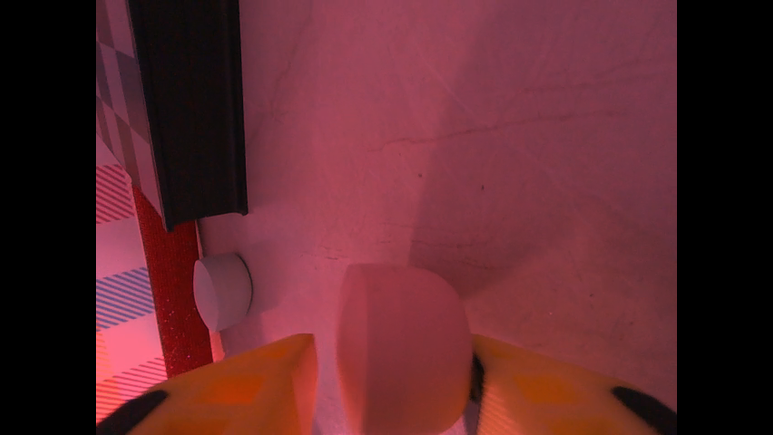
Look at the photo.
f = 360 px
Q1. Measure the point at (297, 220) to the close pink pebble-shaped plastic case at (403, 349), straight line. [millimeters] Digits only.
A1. 111

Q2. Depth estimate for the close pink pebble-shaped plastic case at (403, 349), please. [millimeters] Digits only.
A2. 71

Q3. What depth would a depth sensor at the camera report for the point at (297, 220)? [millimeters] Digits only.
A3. 169

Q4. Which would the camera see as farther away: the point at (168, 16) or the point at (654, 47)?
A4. point at (168, 16)

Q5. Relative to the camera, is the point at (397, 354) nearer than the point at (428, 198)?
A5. Yes

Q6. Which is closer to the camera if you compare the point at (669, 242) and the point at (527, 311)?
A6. point at (669, 242)

